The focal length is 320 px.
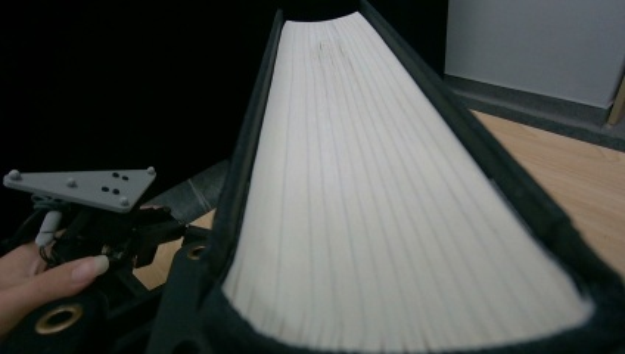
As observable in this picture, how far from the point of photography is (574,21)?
3.715 ft

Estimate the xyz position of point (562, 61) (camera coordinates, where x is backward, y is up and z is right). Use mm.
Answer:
(-1226, 446, 968)

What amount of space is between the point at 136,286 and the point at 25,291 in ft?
0.21

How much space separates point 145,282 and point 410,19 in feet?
4.47

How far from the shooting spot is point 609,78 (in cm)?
114.9

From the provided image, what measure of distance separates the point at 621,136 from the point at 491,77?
0.53 metres

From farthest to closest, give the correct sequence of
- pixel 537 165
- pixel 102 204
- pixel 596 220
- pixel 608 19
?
pixel 608 19
pixel 537 165
pixel 596 220
pixel 102 204

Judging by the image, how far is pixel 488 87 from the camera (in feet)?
4.95

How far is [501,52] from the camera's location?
137.5 centimetres

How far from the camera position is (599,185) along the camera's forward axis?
0.32 metres

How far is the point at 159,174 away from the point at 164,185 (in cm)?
5.6

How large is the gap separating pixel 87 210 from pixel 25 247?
0.07 m

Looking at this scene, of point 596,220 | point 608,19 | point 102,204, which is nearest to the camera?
point 102,204

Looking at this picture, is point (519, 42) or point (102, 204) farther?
point (519, 42)

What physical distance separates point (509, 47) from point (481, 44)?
0.396 ft

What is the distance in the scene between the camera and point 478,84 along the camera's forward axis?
1538 millimetres

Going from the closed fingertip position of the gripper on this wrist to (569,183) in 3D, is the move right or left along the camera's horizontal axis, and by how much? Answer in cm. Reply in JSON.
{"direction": "right", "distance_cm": 26.0}

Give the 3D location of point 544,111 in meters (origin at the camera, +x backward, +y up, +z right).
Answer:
(-1.365, 0.281, 1.002)

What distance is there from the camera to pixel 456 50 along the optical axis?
1.54m

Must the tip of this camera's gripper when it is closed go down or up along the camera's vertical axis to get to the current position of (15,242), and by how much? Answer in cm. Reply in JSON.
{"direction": "down", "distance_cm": 4.5}

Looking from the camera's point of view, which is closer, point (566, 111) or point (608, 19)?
point (608, 19)

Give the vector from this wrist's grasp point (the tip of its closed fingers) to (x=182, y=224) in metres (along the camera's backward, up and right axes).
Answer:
(-0.213, -0.043, -0.141)

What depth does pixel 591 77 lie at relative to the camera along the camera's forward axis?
1185mm

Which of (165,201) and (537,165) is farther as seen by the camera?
(165,201)

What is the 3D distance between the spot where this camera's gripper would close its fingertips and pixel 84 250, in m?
0.22

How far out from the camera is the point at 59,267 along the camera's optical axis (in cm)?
21.7

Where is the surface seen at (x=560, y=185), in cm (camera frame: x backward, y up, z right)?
(-33.3, -0.9, 26.1)
